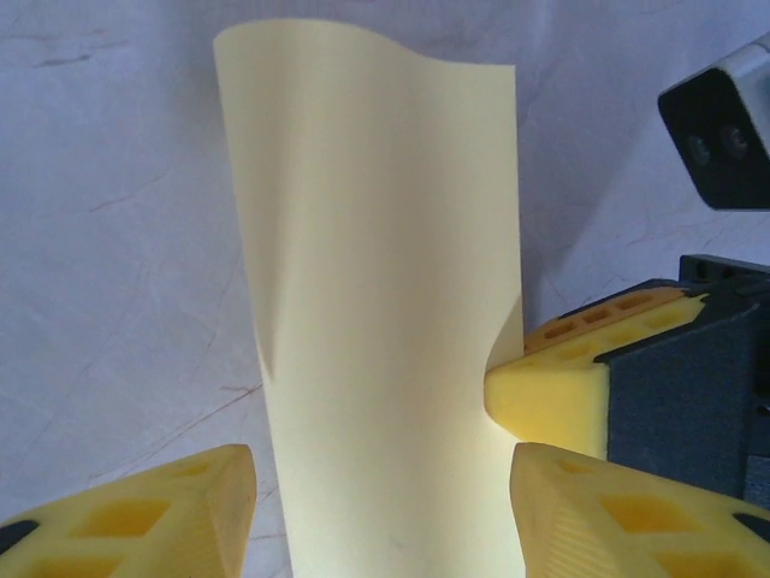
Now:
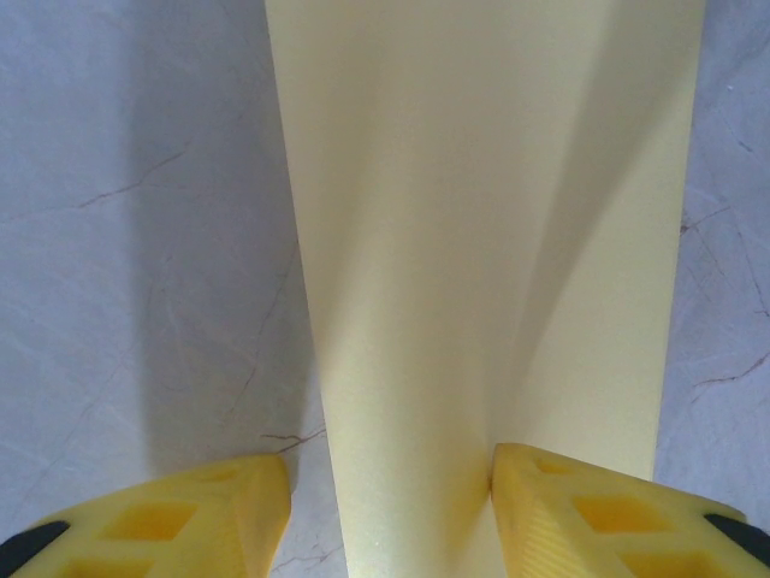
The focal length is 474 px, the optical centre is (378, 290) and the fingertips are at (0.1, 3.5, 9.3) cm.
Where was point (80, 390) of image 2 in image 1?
[81, 353]
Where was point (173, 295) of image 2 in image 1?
[155, 277]
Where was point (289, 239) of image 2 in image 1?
[237, 237]
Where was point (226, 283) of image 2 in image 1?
[194, 268]
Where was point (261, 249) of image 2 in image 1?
[219, 244]
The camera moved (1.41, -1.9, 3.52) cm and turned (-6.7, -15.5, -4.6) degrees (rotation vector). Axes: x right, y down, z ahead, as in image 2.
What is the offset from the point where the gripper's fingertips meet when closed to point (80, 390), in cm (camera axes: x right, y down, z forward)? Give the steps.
In image 1: (81, 353)
Lens distortion: small
Without the rotation = (81, 353) rotated by (6.7, 15.5, 4.6) degrees = (237, 277)
Parallax in x = 237 - 80 = 157 px
Pixels from centre = 237 - 378 = -141 px
Depth = (focal length · move right - pixels from centre · move ahead) / parallax = (474 · 1.41 - (-141) · 3.52) / 157 = (668.34 - (-496.32)) / 157 = 1164.66 / 157 = 7.4 cm
Right of the camera = (x - centre x) · depth / focal length = (80 - 378) · 7.4 / 474 = -4.7 cm
Down from the camera = (y - centre y) · depth / focal length = (390 - 290) · 7.4 / 474 = 1.6 cm
Offset = (right, down, depth) - fingertips = (-4.7, 1.6, 7.4) - (0.1, 3.5, 9.3) = (-4.8, -1.9, -1.9) cm
If I closed now, would that point be between the fingertips? no
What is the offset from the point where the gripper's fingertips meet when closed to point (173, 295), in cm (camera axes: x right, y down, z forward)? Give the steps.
In image 1: (155, 277)
Lens distortion: small
Without the rotation = (155, 277) rotated by (6.7, 15.5, 4.6) degrees = (299, 212)
Parallax in x = 299 - 173 = 126 px
Pixels from centre = 299 - 378 = -79 px
Depth = (focal length · move right - pixels from centre · move ahead) / parallax = (474 · 1.41 - (-79) · 3.52) / 126 = (668.34 - (-278.08)) / 126 = 946.42 / 126 = 7.5 cm
Right of the camera = (x - centre x) · depth / focal length = (173 - 378) · 7.5 / 474 = -3.2 cm
Down from the camera = (y - centre y) · depth / focal length = (295 - 290) · 7.5 / 474 = 0.1 cm
Offset = (right, down, depth) - fingertips = (-3.2, 0.1, 7.5) - (0.1, 3.5, 9.3) = (-3.3, -3.4, -1.8) cm
If I closed now, would that point be between the fingertips? no
